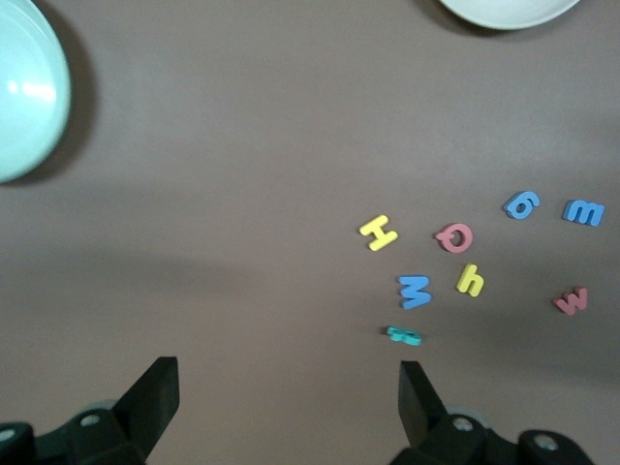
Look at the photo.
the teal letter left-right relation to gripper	Right.
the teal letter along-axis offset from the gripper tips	25.0cm.
